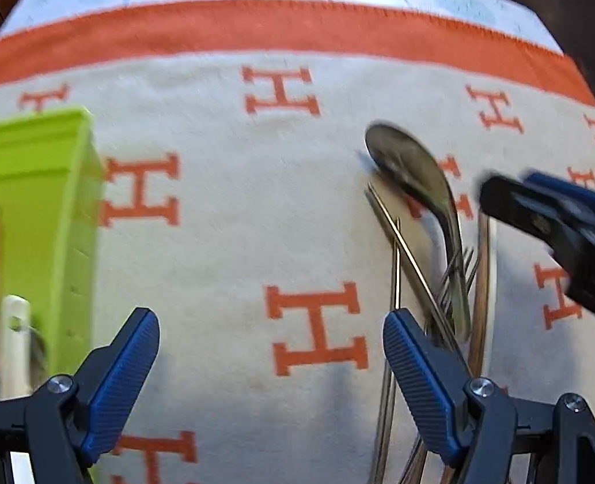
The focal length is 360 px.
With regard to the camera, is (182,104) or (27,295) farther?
(182,104)

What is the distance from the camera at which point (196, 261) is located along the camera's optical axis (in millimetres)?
174

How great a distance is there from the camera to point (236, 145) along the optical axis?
198 millimetres

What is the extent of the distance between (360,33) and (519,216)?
20.4 cm

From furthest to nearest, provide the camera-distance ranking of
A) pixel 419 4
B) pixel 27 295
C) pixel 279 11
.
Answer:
pixel 419 4, pixel 279 11, pixel 27 295

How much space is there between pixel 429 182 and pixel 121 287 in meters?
0.170

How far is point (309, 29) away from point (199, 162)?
0.146 meters

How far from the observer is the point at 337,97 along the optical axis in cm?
22.0

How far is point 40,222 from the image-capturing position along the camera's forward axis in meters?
0.166

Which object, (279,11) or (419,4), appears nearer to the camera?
(279,11)

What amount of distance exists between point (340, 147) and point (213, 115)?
0.261 ft

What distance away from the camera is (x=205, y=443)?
0.146 meters

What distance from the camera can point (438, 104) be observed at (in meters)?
0.232

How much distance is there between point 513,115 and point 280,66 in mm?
195

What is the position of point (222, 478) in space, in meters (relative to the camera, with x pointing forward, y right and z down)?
(0.141, -0.033, 0.115)

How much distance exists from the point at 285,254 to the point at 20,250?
15.4cm

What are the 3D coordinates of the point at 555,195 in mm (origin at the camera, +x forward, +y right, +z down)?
(110, 100, -16)

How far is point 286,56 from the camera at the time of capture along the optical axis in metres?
0.227

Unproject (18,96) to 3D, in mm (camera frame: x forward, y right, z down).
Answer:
(192, -212, -110)

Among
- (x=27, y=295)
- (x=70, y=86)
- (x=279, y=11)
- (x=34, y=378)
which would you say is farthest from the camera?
(x=279, y=11)

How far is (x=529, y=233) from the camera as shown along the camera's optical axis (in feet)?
0.386

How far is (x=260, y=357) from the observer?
0.163m

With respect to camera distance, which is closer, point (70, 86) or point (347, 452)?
point (347, 452)
